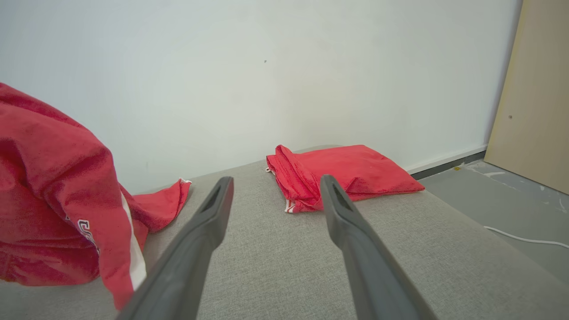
(1) Quick one: the plain white wall at (267, 67) nearer the lens than the paint-flecked floor at (489, 200)? Yes or no?
Solution: Yes.
(2) Quick one: point (469, 208) nearer the lens than point (110, 194)? Yes or no?
Solution: No.
(3) Quick one: point (101, 303) nearer the lens than point (327, 45)? Yes or no?
Solution: Yes.
(4) Quick one: point (496, 258) nearer the lens than point (415, 85)? Yes or no?
Solution: Yes.
(5) Could you estimate how far point (71, 252) is from the camera in centimetres?
Solution: Its depth is about 23.1 cm.
(6) What is the distance between the plain white wall at (267, 67) and the paint-flecked floor at (489, 200), measured point to point in centimetres?
Solution: approx 94.0 cm
